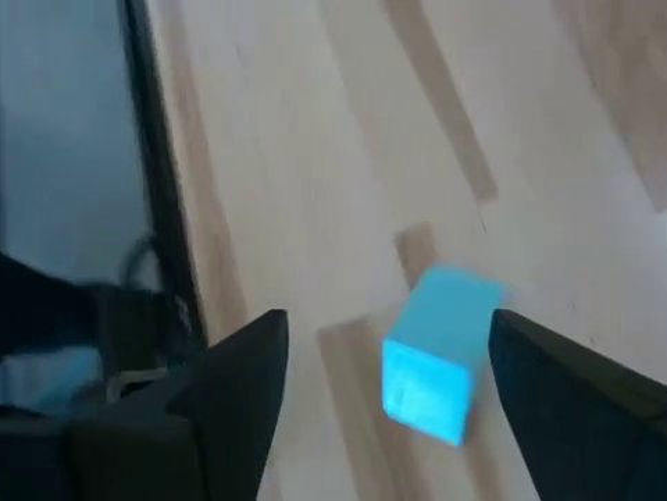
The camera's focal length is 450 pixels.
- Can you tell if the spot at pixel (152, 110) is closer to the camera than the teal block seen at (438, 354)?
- No.
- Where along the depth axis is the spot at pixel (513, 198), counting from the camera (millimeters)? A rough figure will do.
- About 162 millimeters from the camera.
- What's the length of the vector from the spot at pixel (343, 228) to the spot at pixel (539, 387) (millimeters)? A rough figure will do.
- Approximately 118 millimeters.
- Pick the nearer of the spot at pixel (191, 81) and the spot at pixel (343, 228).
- I'd say the spot at pixel (343, 228).
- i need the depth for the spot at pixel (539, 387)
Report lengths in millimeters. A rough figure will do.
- I'd estimate 81 millimeters.
